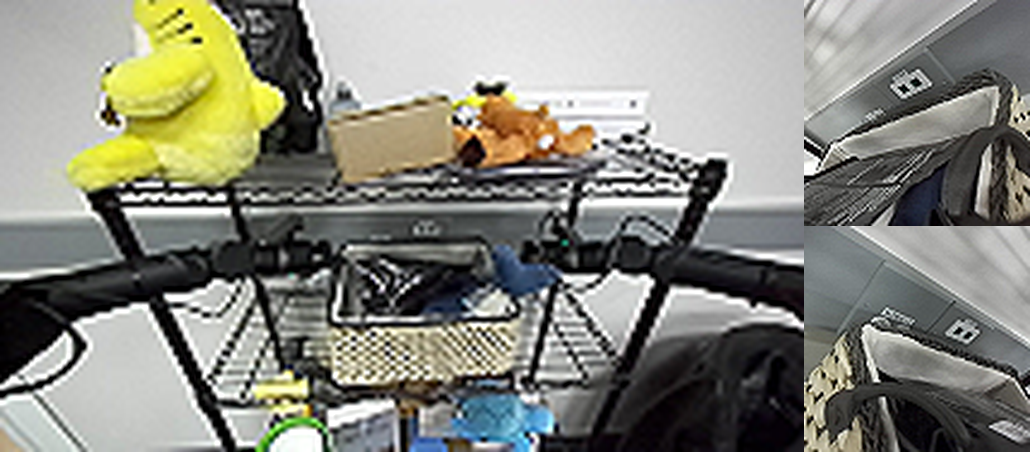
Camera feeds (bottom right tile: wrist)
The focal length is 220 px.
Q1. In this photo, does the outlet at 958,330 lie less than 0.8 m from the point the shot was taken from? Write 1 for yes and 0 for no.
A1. 1

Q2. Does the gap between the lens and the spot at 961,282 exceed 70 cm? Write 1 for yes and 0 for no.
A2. 0

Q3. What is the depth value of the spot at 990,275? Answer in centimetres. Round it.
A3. Approximately 38 cm.

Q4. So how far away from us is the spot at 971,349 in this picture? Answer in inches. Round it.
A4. It's 17 in away.

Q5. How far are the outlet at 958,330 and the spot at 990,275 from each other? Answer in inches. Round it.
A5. Best guess: 4 in.

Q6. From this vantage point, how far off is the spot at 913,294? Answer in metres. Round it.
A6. Estimated at 0.29 m.

